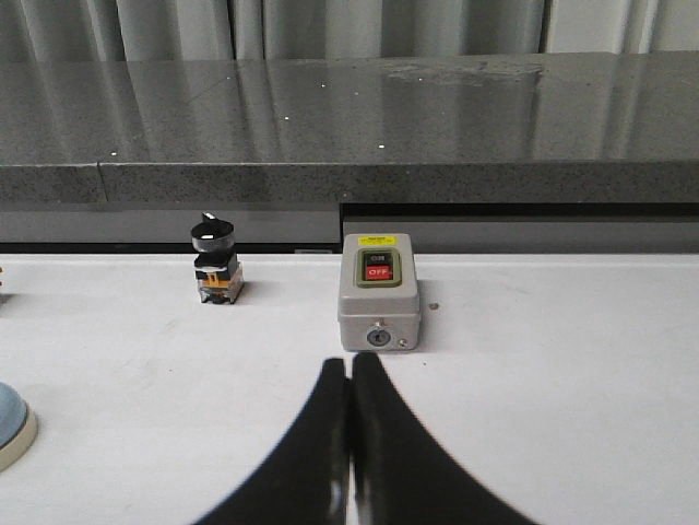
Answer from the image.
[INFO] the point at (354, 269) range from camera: 40.8 centimetres.
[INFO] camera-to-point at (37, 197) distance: 51.8 centimetres.
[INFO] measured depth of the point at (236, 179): 49.5 centimetres.
